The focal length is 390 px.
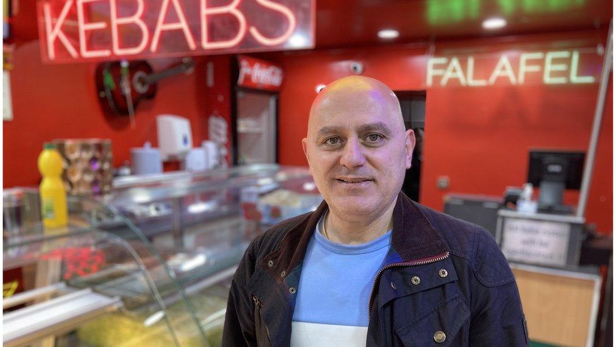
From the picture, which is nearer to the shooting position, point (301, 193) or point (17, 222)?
point (17, 222)

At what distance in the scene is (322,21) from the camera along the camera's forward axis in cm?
336

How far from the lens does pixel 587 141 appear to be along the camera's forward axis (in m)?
4.52

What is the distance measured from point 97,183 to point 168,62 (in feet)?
10.4

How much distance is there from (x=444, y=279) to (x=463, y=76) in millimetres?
788

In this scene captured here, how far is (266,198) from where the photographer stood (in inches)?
125

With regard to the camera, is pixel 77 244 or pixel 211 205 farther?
pixel 211 205

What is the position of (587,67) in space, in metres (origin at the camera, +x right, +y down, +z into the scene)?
(0.90, -0.34, 1.26)

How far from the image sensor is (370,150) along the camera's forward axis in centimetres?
60

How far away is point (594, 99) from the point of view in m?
4.31

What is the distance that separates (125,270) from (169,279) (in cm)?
22

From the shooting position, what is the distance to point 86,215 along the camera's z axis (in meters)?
2.11

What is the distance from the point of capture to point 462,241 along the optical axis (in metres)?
0.73

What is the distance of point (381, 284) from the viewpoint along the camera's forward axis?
71cm

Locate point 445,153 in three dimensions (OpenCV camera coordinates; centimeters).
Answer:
(182, -27, 519)

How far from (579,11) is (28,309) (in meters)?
4.33

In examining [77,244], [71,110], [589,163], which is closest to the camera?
[77,244]

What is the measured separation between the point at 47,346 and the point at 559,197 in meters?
3.70

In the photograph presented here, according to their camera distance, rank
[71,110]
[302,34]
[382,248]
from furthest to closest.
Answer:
1. [71,110]
2. [302,34]
3. [382,248]

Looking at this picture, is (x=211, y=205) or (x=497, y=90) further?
(x=497, y=90)

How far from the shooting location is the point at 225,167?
5.90 metres

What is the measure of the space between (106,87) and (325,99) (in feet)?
14.8

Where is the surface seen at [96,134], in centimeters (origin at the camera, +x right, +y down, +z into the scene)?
(-238, -43, 442)
